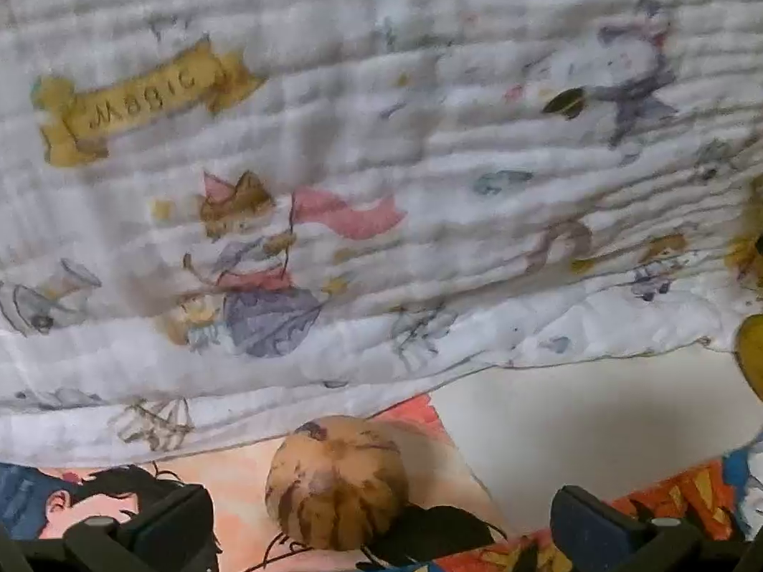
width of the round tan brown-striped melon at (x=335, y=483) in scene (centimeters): 5.0
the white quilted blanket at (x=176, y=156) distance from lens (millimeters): 151
